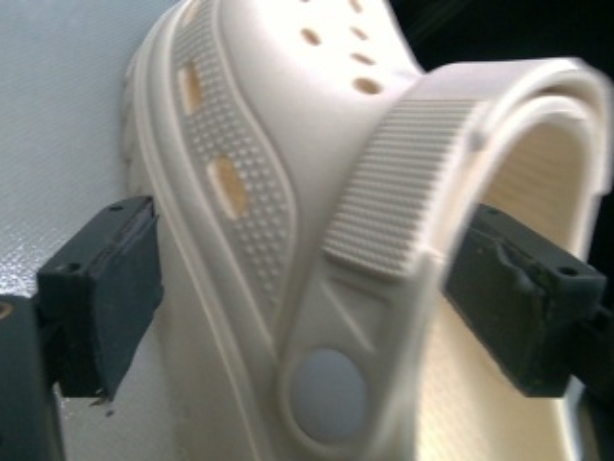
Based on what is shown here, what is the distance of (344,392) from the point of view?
2.90 inches

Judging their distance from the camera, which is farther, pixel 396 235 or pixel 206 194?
pixel 206 194

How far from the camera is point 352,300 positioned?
0.246 feet

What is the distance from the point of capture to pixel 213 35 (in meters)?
0.110

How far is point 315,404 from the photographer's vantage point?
77mm

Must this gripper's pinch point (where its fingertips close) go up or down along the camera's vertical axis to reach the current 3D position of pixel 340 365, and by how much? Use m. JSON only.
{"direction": "down", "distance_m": 0.022}

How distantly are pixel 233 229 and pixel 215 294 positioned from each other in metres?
0.017

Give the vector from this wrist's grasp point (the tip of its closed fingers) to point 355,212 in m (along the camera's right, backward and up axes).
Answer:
(0.008, 0.035, 0.005)

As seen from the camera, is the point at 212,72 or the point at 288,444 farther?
the point at 212,72

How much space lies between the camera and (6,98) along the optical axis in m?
0.114

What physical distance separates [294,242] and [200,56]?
6.5 centimetres

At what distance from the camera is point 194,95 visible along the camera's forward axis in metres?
0.113

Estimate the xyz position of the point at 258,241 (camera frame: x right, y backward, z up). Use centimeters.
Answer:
(-1.1, -9.4, -0.2)

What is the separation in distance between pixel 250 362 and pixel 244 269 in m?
0.020

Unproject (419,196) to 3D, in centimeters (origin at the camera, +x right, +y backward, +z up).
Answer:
(1.8, -7.1, 0.6)

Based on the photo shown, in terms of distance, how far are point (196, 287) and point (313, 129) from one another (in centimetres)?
4.4

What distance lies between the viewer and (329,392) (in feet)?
0.247

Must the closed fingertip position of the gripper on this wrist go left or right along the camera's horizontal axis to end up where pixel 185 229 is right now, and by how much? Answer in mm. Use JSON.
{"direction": "left", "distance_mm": 29}

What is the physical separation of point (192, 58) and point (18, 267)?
7.3 centimetres

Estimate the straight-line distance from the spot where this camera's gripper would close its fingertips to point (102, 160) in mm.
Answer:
71

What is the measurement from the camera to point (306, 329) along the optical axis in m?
0.077

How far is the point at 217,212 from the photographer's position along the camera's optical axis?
0.314ft

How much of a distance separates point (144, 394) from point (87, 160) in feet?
0.236

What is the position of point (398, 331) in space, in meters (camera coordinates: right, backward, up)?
(0.014, -0.068, -0.016)

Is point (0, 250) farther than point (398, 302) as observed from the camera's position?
Yes
